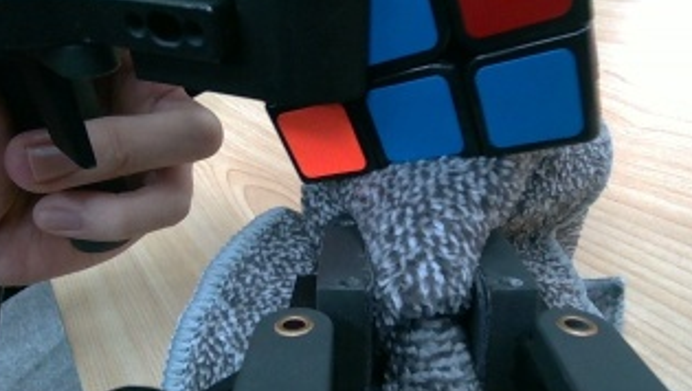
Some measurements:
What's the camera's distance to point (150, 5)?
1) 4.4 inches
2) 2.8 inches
2) 2.8 inches

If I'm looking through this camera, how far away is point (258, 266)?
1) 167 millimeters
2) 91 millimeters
2) 91 millimeters

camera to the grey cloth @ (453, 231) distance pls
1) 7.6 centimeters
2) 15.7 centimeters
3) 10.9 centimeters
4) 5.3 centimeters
1) 7.6 centimeters

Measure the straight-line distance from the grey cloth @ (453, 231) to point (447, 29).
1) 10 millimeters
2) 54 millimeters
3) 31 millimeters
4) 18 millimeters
3) 31 millimeters

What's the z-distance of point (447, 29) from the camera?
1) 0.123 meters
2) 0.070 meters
2) 0.070 meters

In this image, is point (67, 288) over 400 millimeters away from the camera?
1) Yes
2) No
2) No

